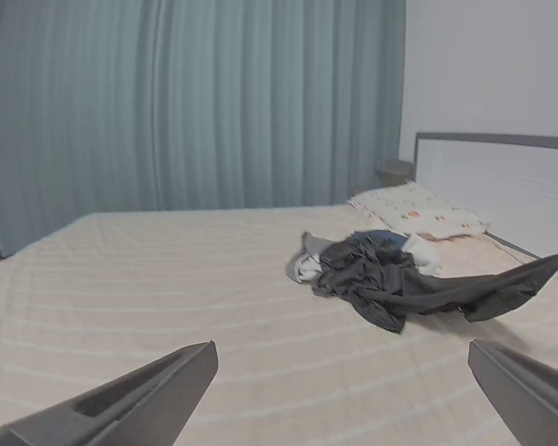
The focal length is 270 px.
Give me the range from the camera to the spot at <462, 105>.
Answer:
About 42.3 inches
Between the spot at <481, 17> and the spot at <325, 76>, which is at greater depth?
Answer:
The spot at <325, 76>
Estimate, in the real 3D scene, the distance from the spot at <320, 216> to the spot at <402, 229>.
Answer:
About 18.9 inches
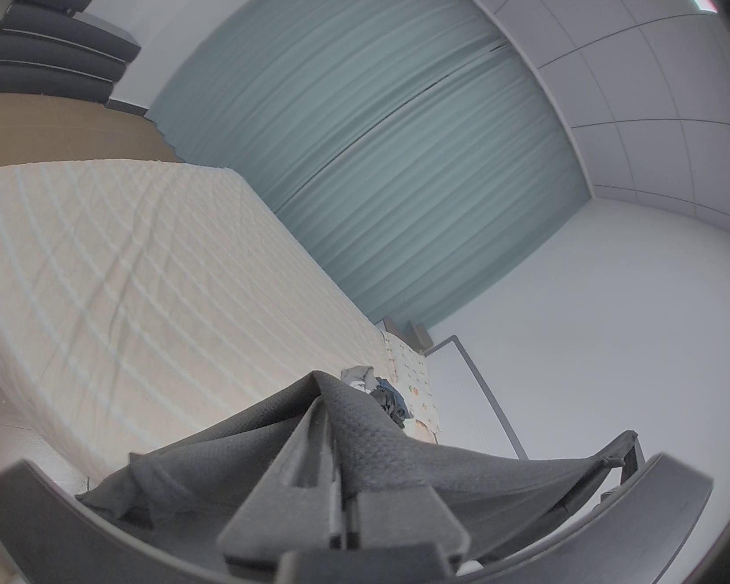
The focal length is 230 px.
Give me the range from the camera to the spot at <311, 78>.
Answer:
About 49.6 inches
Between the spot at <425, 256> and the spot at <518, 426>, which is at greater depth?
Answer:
The spot at <425, 256>
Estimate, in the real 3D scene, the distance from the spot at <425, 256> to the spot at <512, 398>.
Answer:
About 48.4 inches
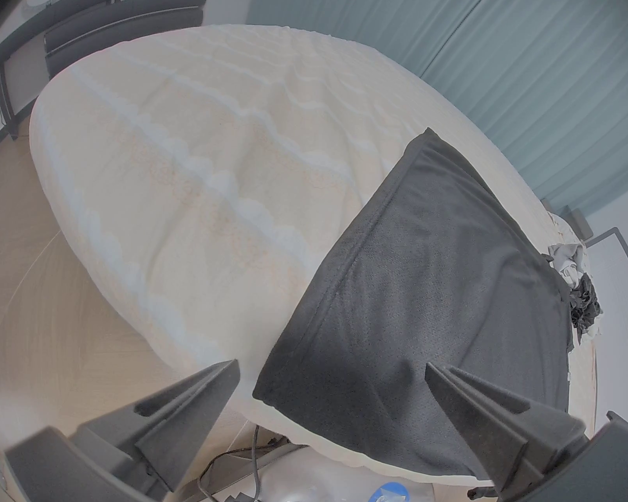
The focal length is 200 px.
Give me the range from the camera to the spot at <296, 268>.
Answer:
About 4.5 inches
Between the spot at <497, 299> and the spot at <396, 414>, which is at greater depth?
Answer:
The spot at <497, 299>
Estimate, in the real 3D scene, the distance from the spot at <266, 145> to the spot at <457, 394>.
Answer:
About 7.4 inches
